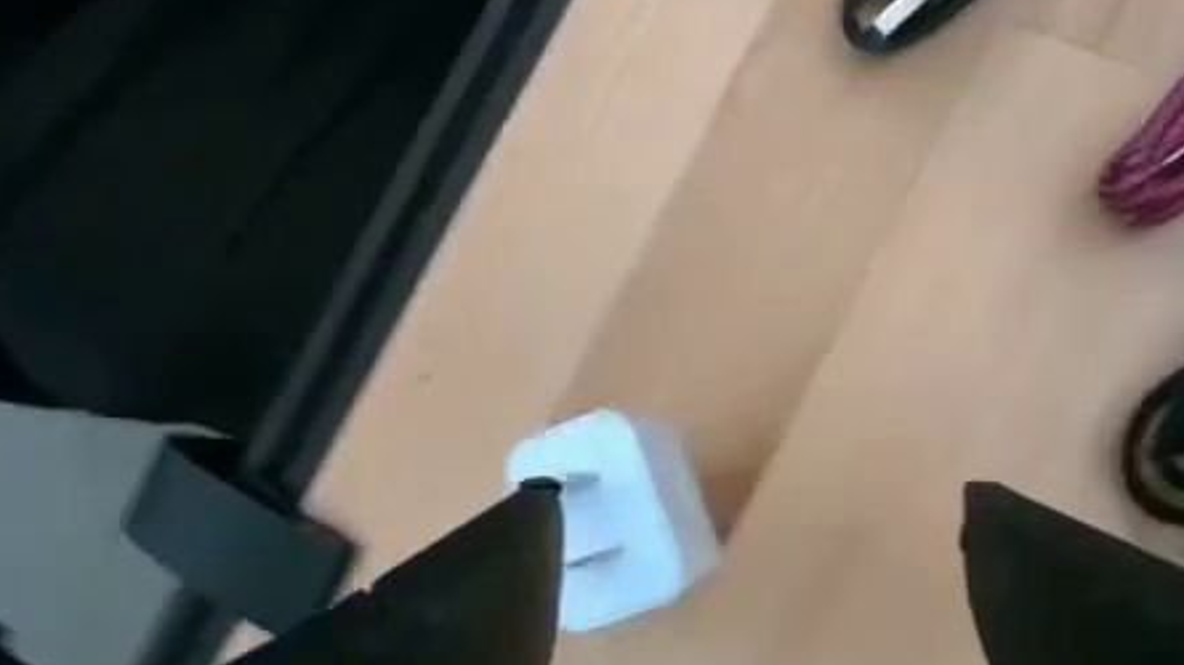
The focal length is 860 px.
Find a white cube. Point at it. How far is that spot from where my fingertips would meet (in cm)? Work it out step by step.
Where the fingertips would meet: at (761, 514), depth ≈ 10.9 cm
White cube: at (613, 520), depth ≈ 13.9 cm
Ahead = object depth - fingertip depth = 13.9 - 10.9 = 3.0 cm
Right of the fingertips ≈ -2.1 cm
Down from the fingertips ≈ 0.6 cm
Distance = √(ahead² + right² + down²) = √(3.0² + (-2.1)² + 0.6²) = 3.7 cm
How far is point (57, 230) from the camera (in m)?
0.221
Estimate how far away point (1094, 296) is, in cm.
16.5
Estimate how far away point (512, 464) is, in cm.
14.3
